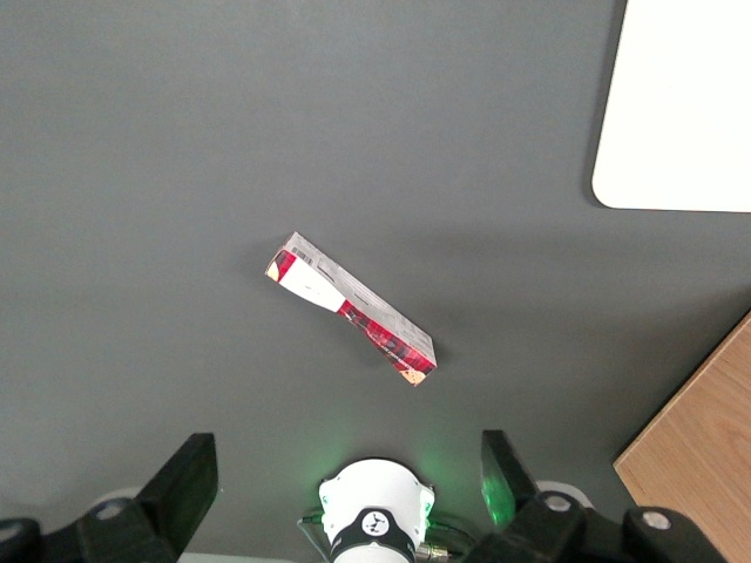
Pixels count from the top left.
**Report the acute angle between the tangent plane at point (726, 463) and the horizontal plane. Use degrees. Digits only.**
89

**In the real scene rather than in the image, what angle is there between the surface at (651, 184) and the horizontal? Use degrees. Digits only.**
0

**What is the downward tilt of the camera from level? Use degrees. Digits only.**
67

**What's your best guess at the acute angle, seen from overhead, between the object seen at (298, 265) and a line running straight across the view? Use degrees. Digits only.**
40

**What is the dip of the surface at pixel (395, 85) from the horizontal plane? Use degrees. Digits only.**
0

